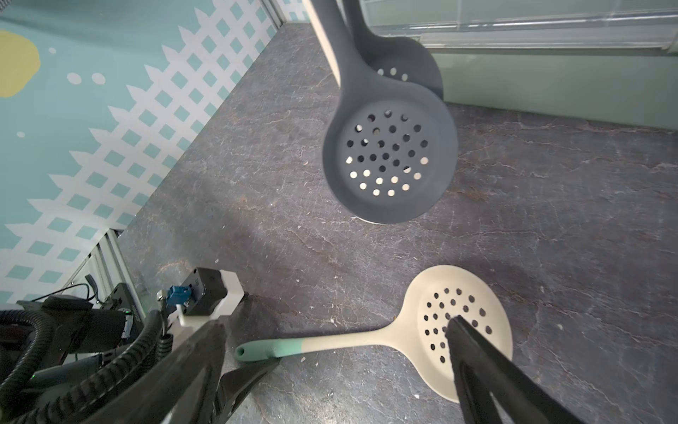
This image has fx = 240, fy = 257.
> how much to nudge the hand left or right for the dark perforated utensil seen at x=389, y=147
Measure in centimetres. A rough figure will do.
Best guess: 4 centimetres right.
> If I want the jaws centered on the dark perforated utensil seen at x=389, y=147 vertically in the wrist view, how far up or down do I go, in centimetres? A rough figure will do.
4 centimetres up relative to the gripper axis.
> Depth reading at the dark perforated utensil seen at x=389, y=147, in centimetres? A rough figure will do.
Depth: 19 centimetres.
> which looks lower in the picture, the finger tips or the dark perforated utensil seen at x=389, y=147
In the picture, the finger tips appear lower than the dark perforated utensil seen at x=389, y=147.
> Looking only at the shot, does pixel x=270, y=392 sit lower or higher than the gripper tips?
Pixel x=270, y=392 is lower in the shot.
